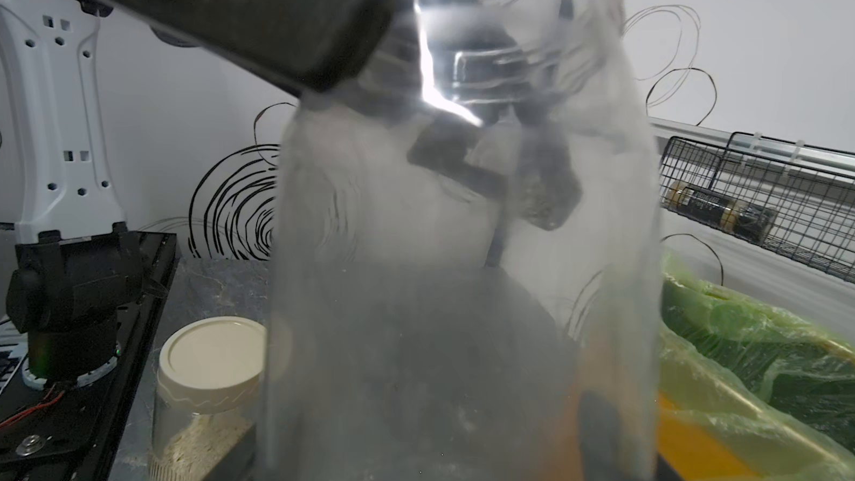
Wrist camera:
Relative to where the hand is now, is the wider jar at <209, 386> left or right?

Left.

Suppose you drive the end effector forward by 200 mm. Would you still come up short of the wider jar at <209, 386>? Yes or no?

No.

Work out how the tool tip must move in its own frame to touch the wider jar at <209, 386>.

166 mm left; 136 mm down; 112 mm forward.

